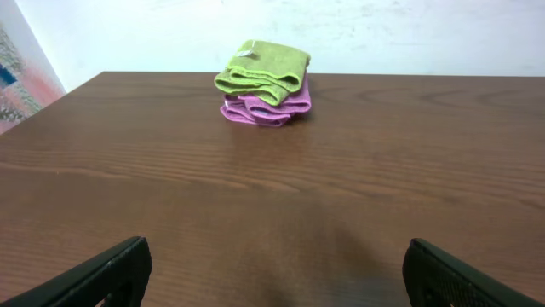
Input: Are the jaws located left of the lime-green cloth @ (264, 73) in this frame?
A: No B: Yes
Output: A
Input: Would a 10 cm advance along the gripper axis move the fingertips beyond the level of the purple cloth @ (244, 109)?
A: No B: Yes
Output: A
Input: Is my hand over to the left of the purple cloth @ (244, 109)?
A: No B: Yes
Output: A
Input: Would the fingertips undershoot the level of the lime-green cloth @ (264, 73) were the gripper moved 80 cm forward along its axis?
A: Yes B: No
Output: B
